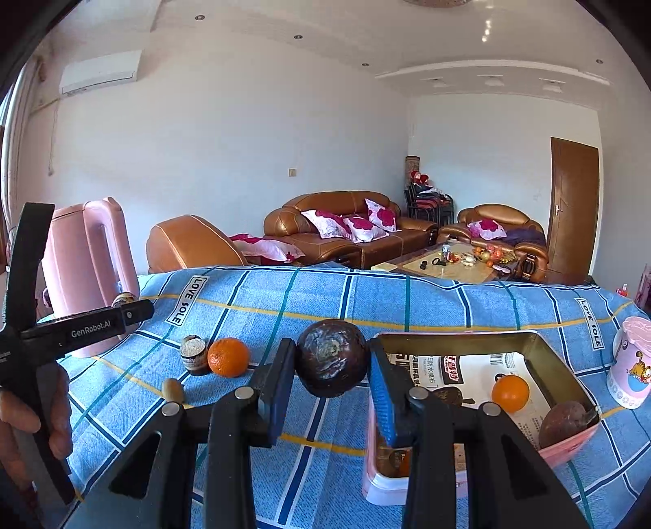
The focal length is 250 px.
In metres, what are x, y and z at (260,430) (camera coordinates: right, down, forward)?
(-0.022, 0.048, 0.067)

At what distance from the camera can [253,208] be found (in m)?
2.380

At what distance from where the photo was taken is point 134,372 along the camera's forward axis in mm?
218

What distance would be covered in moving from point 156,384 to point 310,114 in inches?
121.78

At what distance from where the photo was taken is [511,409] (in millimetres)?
158

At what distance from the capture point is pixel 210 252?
99.9 centimetres

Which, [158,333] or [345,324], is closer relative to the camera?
[345,324]

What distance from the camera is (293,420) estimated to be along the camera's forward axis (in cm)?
18.8

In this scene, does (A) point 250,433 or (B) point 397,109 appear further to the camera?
(B) point 397,109

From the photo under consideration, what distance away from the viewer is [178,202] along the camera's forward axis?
72.30 inches

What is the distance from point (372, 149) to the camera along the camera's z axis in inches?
131.20

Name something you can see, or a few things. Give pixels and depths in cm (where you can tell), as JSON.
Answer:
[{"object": "pink tin box", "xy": [548, 370]}, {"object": "dark round passion fruit", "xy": [332, 357], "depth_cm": 10.3}, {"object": "pink cartoon cup", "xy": [629, 362]}, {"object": "small tan fruit", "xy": [174, 390], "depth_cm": 19.0}]

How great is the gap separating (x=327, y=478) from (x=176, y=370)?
0.671 feet

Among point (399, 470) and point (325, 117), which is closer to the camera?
point (399, 470)

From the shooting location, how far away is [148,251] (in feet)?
4.746

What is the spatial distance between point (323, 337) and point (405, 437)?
0.190ft

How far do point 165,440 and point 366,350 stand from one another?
3.60 inches

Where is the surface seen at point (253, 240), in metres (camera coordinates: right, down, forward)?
(-0.468, -0.249, 1.498)
